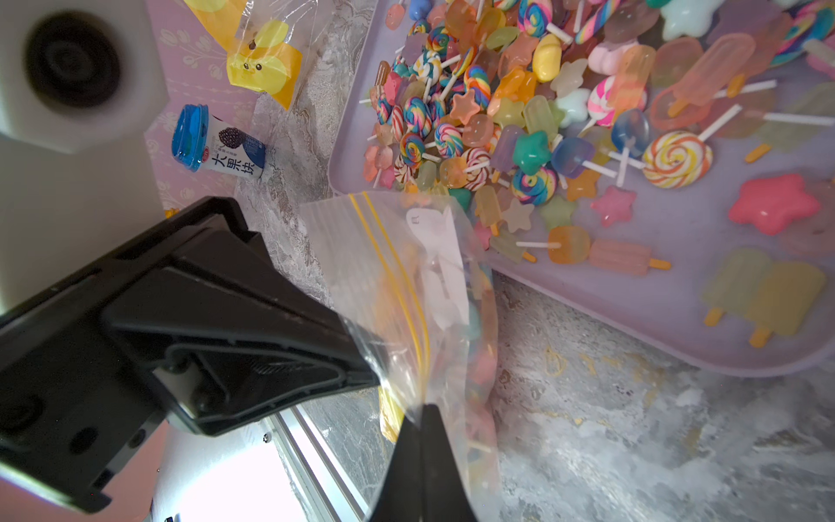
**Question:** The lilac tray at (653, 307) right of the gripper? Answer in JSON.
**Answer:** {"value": true}

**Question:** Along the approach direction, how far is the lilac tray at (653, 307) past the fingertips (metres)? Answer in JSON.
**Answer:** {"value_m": 0.061}

